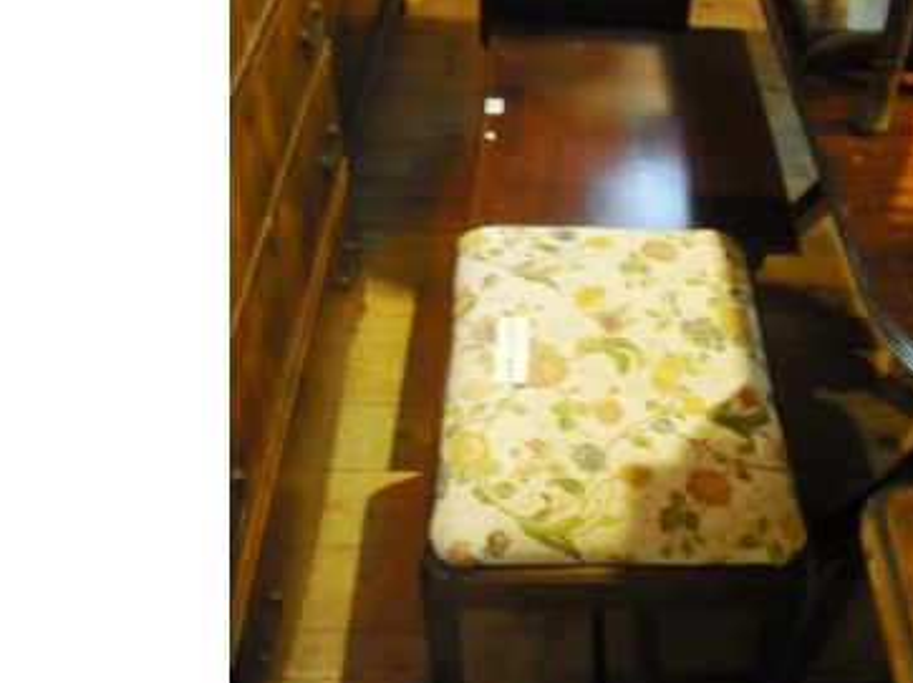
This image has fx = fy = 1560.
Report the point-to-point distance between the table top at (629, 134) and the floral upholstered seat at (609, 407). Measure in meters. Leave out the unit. 0.63
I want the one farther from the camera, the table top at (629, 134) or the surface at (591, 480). table top at (629, 134)
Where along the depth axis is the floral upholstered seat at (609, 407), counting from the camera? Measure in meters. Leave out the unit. 1.78
